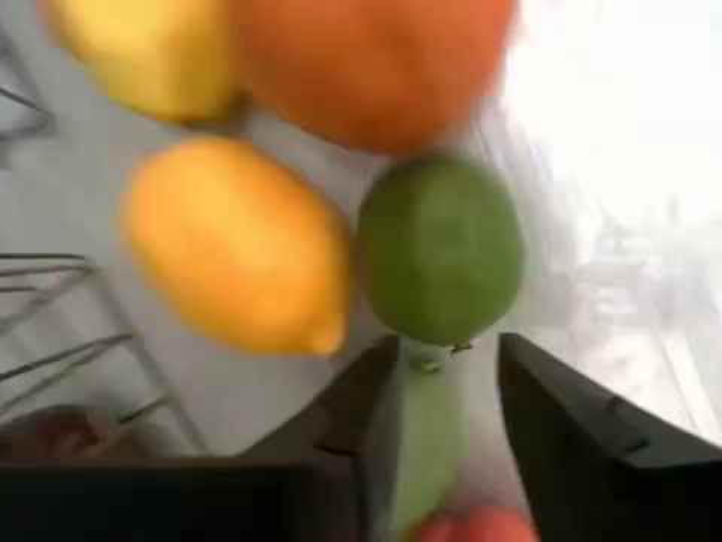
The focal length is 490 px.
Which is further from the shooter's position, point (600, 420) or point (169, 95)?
point (169, 95)

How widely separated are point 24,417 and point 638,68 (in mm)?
254

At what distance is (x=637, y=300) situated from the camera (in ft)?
0.51

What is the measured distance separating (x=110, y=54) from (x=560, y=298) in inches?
6.14

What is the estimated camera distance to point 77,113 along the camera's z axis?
19.5 centimetres

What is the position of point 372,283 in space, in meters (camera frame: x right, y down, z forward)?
(0.004, 0.004, 0.140)

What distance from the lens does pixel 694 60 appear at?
0.14m

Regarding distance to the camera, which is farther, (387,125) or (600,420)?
(387,125)

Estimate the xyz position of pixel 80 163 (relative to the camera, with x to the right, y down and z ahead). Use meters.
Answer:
(-0.109, -0.042, 0.198)

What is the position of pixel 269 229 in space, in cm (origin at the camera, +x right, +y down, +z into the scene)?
(-2.5, -1.2, 13.9)

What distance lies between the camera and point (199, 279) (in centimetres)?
14.0

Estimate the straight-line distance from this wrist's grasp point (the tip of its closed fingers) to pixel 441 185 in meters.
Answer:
0.05

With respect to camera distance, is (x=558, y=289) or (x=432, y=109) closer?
(x=432, y=109)

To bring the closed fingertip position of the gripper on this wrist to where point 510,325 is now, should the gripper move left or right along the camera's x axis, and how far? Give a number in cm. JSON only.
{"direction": "right", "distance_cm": 3.3}

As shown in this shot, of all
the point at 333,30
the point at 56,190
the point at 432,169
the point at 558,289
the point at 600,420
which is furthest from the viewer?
the point at 56,190

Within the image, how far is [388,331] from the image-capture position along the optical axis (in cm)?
17.7

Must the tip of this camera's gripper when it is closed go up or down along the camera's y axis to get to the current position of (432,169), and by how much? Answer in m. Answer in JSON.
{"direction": "up", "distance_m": 0.047}

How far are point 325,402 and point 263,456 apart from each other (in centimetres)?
1.7

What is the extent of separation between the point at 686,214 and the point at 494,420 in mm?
96

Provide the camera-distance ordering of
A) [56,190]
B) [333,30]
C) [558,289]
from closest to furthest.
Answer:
[333,30], [558,289], [56,190]

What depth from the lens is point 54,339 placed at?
0.705ft

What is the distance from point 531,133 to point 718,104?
0.187 ft

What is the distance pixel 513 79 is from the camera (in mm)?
154

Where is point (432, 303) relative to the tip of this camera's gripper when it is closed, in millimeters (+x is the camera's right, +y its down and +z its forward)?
(-1, -10, 22)

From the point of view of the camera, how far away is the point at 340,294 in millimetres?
148

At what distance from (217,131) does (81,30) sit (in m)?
0.05

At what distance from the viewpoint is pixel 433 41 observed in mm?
105
